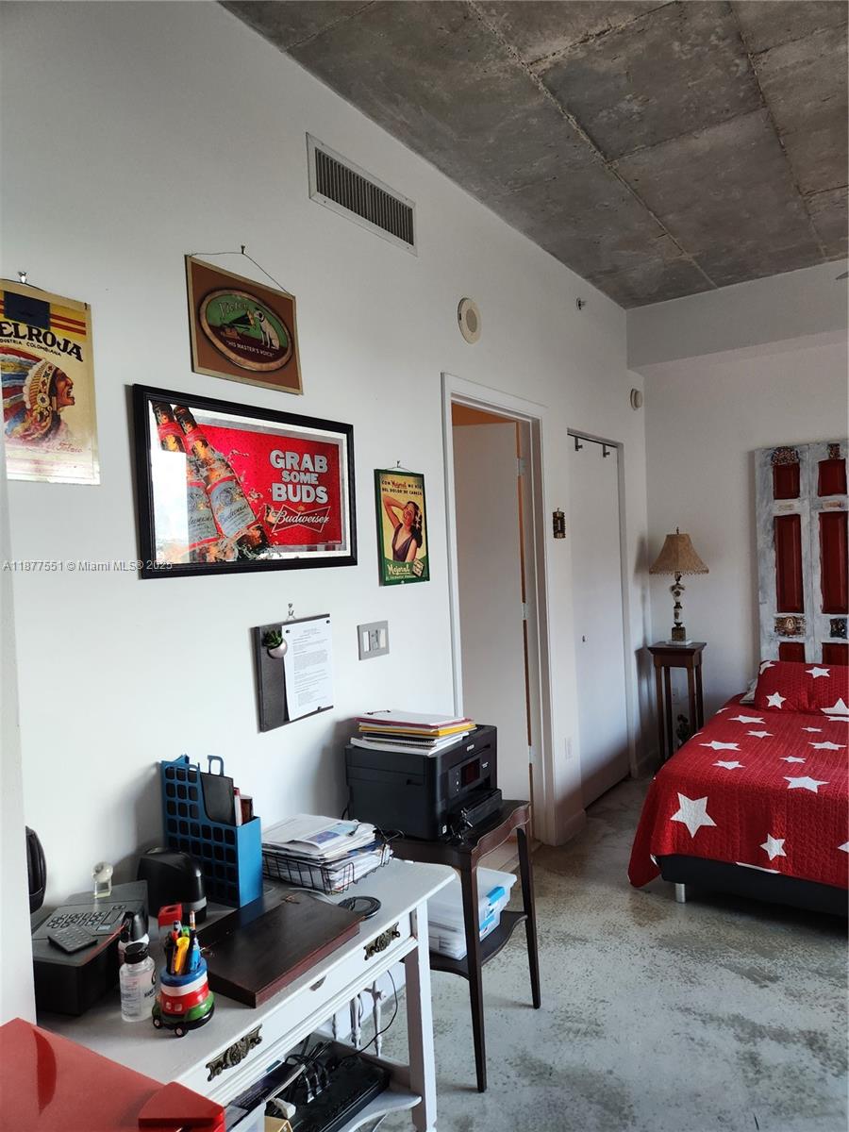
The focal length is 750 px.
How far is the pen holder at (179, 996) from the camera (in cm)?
128.2
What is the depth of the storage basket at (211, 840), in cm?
177.3
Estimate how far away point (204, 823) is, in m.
1.736
